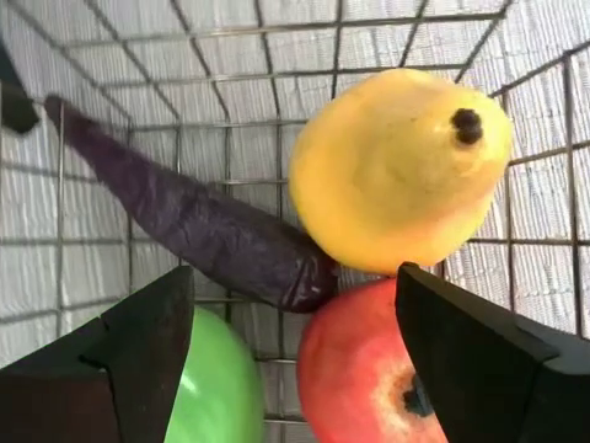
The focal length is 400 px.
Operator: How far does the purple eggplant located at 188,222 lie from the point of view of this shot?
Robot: about 169 mm
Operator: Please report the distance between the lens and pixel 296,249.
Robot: about 166 mm
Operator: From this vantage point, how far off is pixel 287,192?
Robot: about 191 mm
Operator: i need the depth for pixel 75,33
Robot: about 202 mm
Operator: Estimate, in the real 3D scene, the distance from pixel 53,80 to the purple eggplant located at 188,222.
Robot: about 117 mm
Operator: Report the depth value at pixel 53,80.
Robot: about 202 mm
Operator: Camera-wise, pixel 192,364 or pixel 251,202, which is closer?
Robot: pixel 192,364
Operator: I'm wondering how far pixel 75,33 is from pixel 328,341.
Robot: about 201 mm
